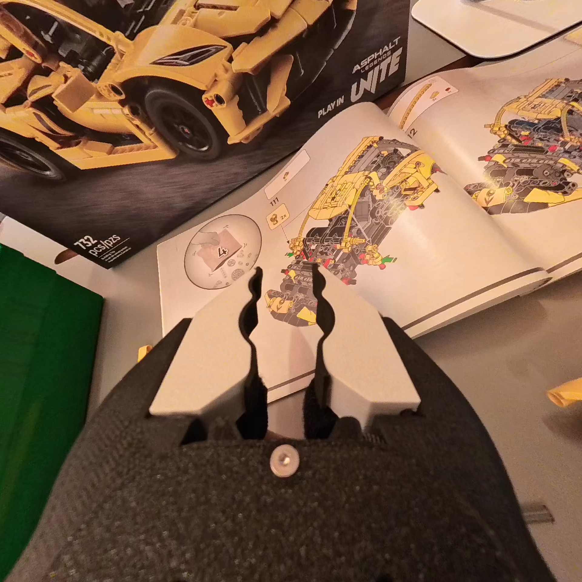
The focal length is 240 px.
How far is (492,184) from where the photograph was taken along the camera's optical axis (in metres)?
0.163

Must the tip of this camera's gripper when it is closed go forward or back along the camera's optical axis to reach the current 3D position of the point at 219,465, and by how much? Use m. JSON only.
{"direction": "back", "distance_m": 0.104}

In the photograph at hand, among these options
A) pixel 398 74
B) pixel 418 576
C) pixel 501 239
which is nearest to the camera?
pixel 418 576

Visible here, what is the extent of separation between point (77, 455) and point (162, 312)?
19.8 cm

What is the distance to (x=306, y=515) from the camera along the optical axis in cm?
4.3

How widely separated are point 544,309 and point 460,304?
0.066 m

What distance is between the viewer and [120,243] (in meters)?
0.260

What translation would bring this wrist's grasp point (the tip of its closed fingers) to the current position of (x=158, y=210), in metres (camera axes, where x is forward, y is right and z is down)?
(0.097, -0.136, -0.068)

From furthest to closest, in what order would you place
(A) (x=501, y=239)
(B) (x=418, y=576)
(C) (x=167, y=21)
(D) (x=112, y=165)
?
(D) (x=112, y=165), (C) (x=167, y=21), (A) (x=501, y=239), (B) (x=418, y=576)

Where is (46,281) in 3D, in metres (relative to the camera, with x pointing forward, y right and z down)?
(0.211, -0.212, -0.009)

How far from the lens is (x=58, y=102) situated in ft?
0.546

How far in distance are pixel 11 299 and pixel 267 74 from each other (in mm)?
266

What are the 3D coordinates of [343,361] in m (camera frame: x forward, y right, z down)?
(0.076, 0.016, 0.022)

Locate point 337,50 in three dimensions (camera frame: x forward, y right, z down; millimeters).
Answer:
(209, 40, -206)

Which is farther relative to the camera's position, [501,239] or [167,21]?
[167,21]

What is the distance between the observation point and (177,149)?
216 millimetres

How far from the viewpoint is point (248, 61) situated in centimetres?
19.1

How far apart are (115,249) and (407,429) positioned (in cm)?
30.7

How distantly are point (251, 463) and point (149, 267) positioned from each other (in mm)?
266

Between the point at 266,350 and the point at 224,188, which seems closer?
the point at 266,350

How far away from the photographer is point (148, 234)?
266 mm

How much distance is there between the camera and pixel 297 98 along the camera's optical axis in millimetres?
224

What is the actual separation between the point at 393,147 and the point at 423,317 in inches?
5.05

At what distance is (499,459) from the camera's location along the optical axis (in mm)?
54

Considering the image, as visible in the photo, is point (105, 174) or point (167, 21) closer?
point (167, 21)

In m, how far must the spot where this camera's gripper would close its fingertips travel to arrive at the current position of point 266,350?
0.072

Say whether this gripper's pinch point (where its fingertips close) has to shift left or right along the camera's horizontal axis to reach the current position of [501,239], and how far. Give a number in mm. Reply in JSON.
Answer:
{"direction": "right", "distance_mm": 119}
